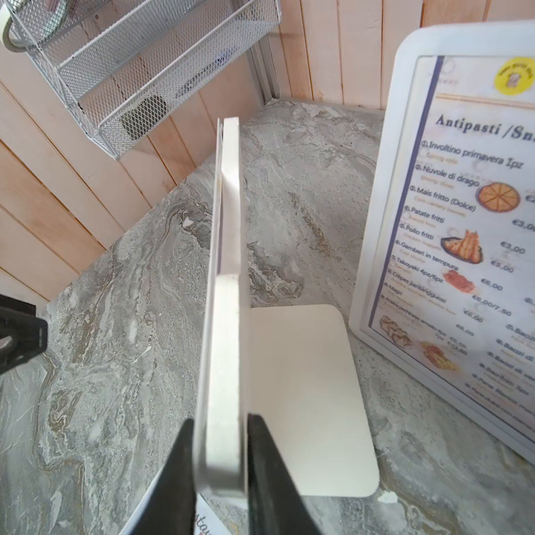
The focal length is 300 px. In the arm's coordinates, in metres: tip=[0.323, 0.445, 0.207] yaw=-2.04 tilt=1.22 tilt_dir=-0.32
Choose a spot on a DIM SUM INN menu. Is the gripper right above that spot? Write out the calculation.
DIM SUM INN menu: at (523, 298)
Spot straight below the gripper: (227, 434)
Error right in the image ≈ 0.134 m
Error up in the image ≈ 0.067 m
Image right, in the arm's axes = (cos(yaw), sin(yaw)) = (cos(-2.04), sin(-2.04)) = (-0.452, -0.892)
Image up, in the arm's axes = (-sin(yaw), cos(yaw)) = (0.892, -0.452)
Move = error right × image right + error up × image up = 0.134 × (-0.452, -0.892) + 0.067 × (0.892, -0.452) = (-0.001, -0.150) m
Goal = tip + move = (0.323, 0.445) + (-0.001, -0.150) = (0.322, 0.295) m
Distance to move = √((-0.001)² + (-0.150)²) = 0.150 m
Lined up (within 0.02 m)? 0.150 ≥ 0.02, so no
